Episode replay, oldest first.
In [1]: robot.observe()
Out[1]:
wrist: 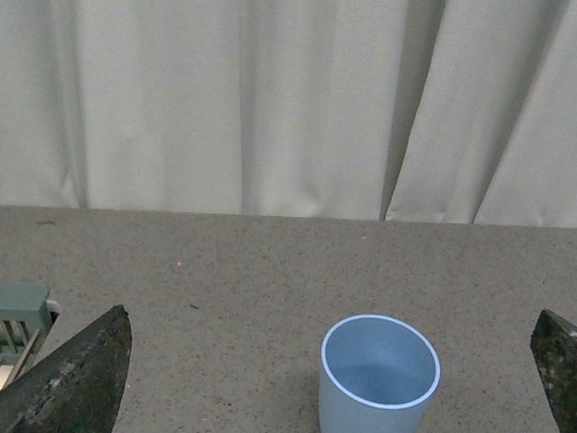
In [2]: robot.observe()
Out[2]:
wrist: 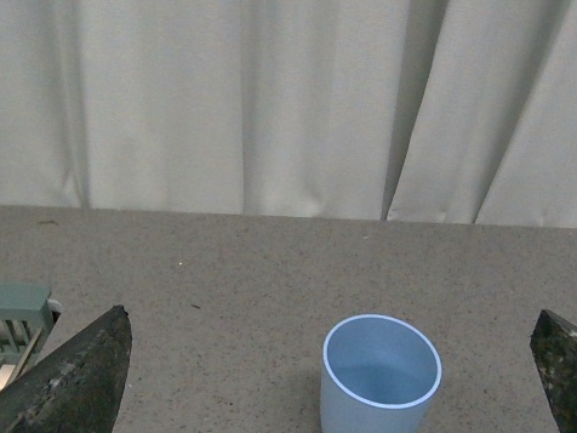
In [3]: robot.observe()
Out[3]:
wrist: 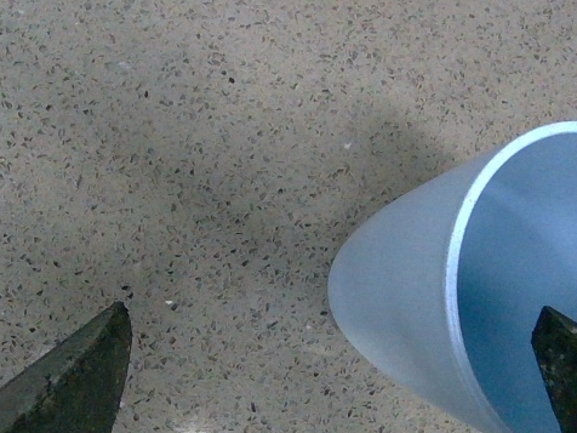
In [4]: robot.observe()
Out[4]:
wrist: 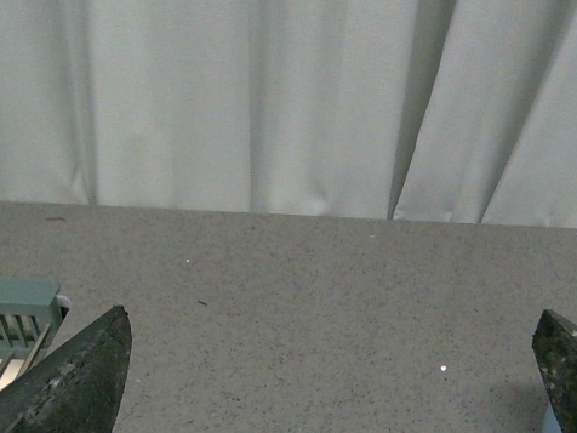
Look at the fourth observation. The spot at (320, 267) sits 57.1cm from the camera.
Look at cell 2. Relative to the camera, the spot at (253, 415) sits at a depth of 39.3cm.
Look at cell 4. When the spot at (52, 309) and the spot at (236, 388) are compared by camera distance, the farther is the spot at (52, 309).
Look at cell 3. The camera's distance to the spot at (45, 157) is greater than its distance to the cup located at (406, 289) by 6.3cm.
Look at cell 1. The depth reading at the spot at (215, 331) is 47.1cm.
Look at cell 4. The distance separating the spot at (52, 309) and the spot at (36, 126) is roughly 26.1cm.
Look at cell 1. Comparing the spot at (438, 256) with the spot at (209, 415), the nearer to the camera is the spot at (209, 415).
